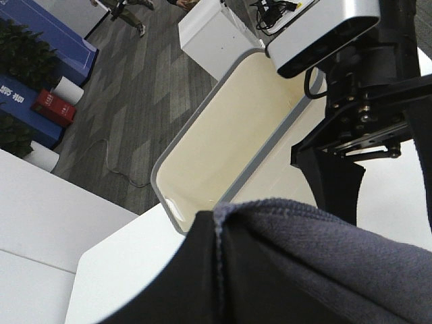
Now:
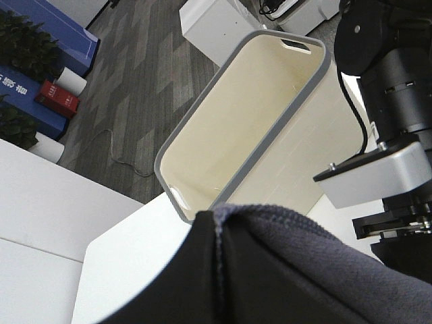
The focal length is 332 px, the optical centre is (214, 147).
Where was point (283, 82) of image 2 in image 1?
[279, 97]
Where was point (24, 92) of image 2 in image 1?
[21, 100]
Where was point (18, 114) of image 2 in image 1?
[14, 122]
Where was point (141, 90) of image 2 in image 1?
[138, 100]
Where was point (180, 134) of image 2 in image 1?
[177, 146]
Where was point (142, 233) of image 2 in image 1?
[136, 244]
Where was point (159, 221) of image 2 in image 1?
[154, 232]
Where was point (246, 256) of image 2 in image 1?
on the gripper
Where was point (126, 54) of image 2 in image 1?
[124, 65]
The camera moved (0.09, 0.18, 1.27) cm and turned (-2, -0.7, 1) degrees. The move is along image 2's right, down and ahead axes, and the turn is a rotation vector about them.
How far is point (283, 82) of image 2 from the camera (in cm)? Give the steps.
Same point in image 1: (279, 97)
Lens distortion: small
With the camera's turn undone = (279, 97) rotated by (2, 0.7, -1) degrees = (283, 84)
Shift in y = 84 − 82 = 2 px, too small to triangulate
Depth ≈ 75.5 cm
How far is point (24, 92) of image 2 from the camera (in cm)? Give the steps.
Same point in image 1: (21, 100)
Lens distortion: small
With the camera's turn undone = (21, 100) rotated by (2, 0.7, -1) degrees = (24, 92)
Shift in x = 24 − 24 = 0 px, too small to triangulate
Depth ≈ 506.6 cm
